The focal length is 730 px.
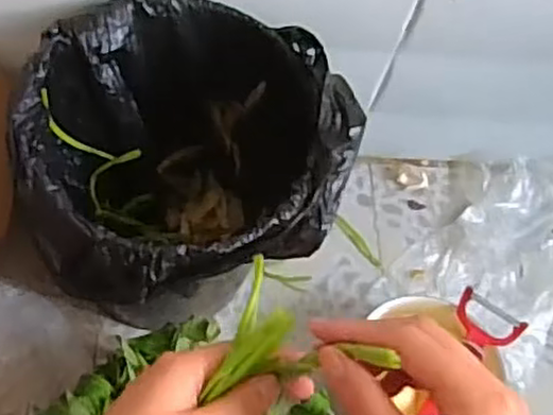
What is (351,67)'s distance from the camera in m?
0.914

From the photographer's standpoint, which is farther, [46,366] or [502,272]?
[502,272]

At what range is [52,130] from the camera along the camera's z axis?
62.7 centimetres

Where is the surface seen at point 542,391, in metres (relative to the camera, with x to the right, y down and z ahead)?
(0.267, 0.184, 0.801)

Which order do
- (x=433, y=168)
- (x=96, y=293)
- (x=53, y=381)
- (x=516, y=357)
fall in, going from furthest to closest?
(x=433, y=168) → (x=516, y=357) → (x=53, y=381) → (x=96, y=293)

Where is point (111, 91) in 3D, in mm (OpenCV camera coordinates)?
(-144, -101, 617)

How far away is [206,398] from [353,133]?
26.6 centimetres

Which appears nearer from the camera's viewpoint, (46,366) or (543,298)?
(46,366)

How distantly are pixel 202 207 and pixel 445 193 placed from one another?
0.301 metres

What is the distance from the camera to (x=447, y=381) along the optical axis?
314 millimetres

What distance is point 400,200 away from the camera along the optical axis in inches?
34.78

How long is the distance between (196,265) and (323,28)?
46.8cm

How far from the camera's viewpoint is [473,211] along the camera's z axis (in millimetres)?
882

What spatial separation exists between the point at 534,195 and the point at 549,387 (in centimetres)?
21.5

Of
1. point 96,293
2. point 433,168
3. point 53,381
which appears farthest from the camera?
point 433,168

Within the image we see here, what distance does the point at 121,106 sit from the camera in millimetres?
632

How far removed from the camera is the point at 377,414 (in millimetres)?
321

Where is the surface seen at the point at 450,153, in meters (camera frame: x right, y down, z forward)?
(0.218, -0.072, 0.964)

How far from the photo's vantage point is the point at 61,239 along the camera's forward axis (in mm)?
525

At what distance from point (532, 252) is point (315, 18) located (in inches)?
14.33

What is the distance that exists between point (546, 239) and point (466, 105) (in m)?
0.193

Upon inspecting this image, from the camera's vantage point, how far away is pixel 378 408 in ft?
1.055

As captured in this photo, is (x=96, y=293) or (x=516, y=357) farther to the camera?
(x=516, y=357)
